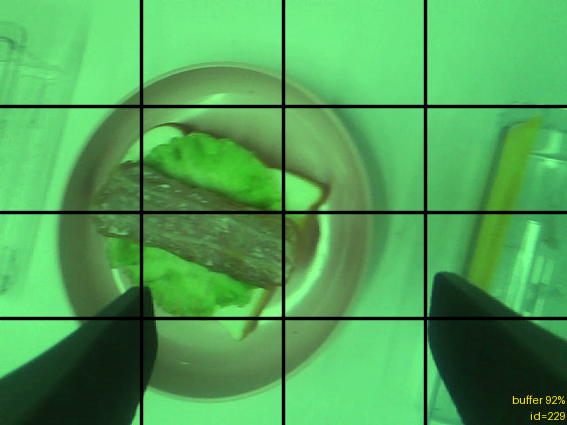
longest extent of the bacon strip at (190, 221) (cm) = 13.4
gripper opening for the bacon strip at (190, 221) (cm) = 4.6
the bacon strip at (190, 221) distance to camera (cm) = 27.8
